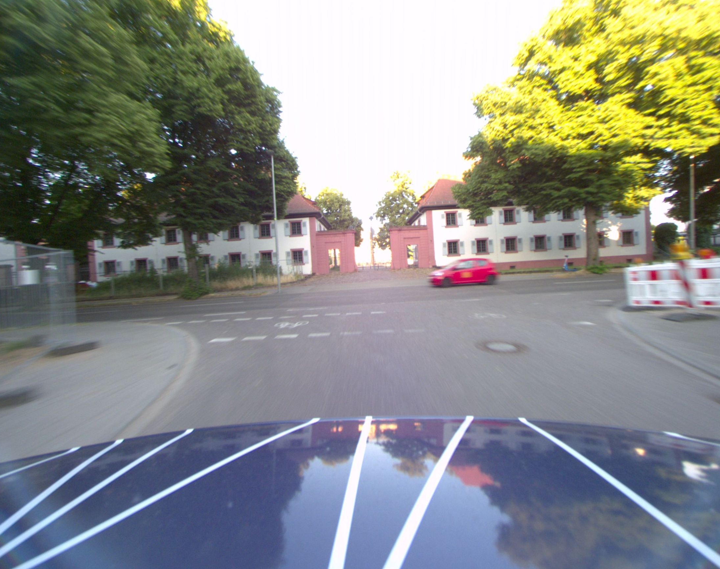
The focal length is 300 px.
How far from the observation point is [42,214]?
19560 mm

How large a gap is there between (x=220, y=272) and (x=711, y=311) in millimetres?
26812

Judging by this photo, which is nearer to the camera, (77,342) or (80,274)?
(77,342)

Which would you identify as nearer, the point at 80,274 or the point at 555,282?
the point at 555,282

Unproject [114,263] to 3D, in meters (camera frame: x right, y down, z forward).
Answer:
(-26.66, -2.35, 33.30)

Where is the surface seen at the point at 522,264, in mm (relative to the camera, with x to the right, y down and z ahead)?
(16958, -2065, 30319)

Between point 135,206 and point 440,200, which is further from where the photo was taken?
point 440,200

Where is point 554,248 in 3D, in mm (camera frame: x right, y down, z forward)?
(20238, -3791, 30193)

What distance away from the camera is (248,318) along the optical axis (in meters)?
10.4

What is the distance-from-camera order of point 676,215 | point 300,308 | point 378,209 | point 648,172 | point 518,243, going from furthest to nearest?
point 378,209
point 518,243
point 676,215
point 648,172
point 300,308

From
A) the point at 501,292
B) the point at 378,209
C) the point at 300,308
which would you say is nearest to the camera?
the point at 300,308

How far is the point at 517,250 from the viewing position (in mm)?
30301

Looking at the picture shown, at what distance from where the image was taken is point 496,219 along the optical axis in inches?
1187

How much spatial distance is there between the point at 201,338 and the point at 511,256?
30.3 m

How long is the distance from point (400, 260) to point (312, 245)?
9.22 metres

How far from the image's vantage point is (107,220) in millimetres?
21803

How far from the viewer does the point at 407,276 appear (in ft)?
82.3

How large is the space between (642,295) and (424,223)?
995 inches

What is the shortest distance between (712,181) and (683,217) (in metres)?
5.92

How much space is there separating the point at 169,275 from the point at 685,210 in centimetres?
4039

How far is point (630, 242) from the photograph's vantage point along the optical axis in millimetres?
30154

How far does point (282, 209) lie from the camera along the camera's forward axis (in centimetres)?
2255

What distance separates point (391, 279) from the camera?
77.1 feet
